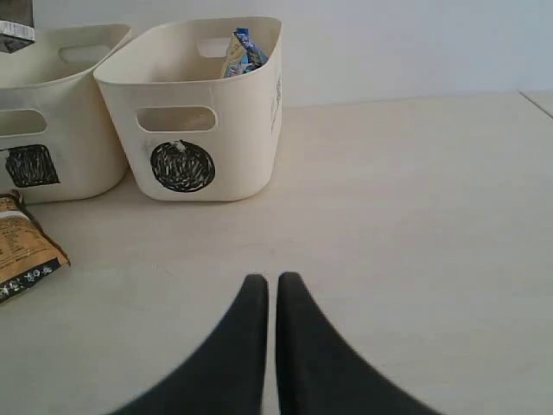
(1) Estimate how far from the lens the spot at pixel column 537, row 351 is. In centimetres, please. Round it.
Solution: 30 cm
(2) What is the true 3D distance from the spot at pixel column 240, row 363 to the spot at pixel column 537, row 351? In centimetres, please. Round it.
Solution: 30 cm
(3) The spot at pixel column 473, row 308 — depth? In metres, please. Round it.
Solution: 0.33 m
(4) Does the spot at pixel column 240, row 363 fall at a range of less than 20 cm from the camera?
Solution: yes
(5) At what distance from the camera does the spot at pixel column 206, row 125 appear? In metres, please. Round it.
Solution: 0.43 m
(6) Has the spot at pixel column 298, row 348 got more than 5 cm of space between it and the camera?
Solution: yes
